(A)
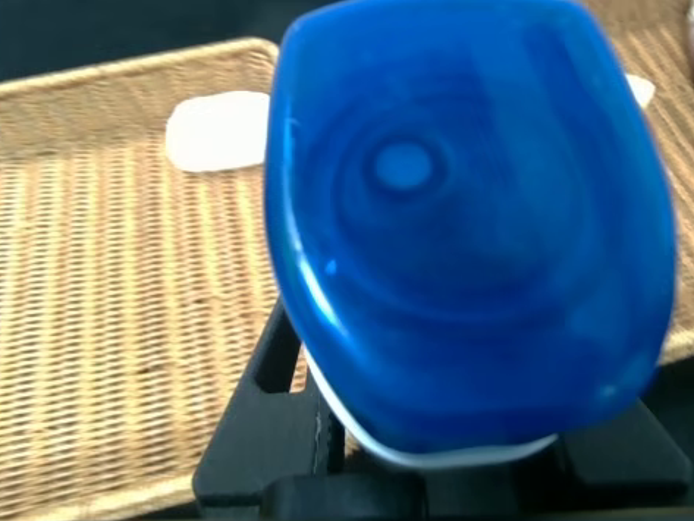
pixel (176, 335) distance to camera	332 mm
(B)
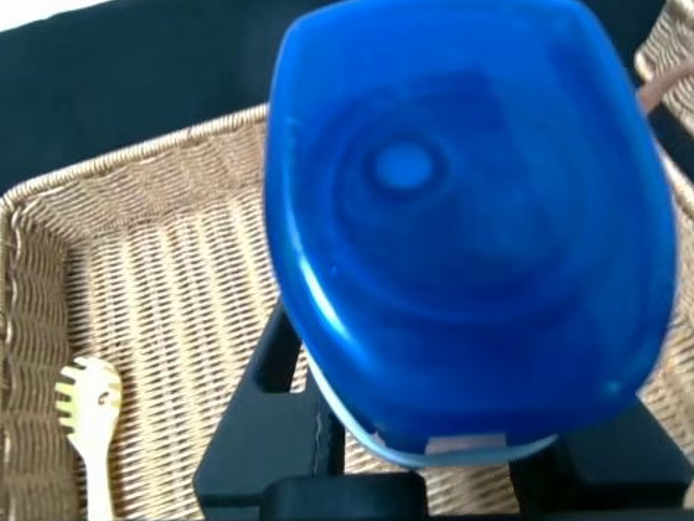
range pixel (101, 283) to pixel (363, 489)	340 mm
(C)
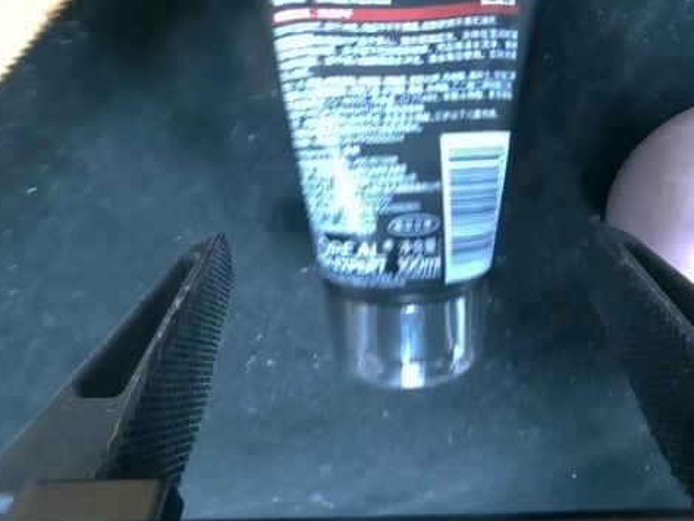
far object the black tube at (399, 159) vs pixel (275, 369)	pixel (275, 369)
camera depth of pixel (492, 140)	113 mm
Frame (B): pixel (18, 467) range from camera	252 mm
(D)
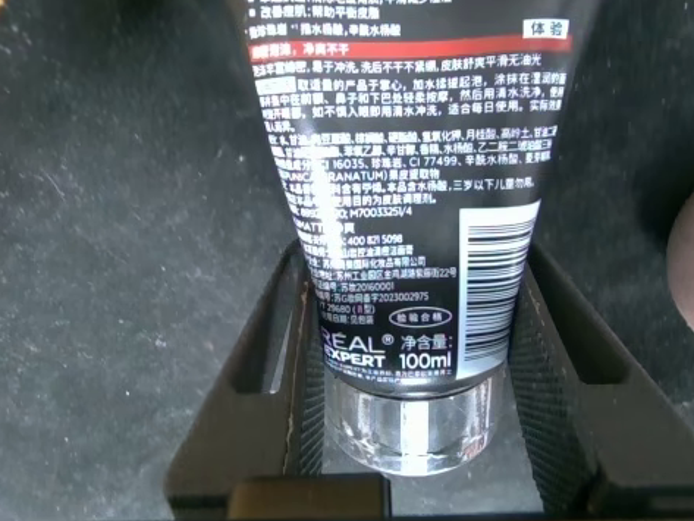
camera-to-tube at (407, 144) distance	77 mm
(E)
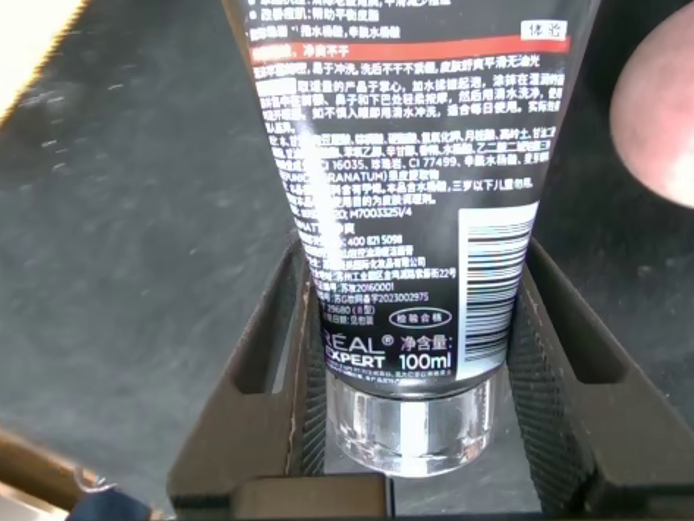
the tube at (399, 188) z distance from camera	82 mm
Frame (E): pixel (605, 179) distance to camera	178 mm
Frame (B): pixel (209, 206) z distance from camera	368 mm
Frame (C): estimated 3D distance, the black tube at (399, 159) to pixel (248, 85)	51 mm
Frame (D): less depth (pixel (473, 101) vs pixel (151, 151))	pixel (473, 101)
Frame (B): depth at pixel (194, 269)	348 mm
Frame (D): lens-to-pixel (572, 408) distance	72 mm
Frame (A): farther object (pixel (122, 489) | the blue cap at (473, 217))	pixel (122, 489)
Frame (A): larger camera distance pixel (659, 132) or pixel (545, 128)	pixel (659, 132)
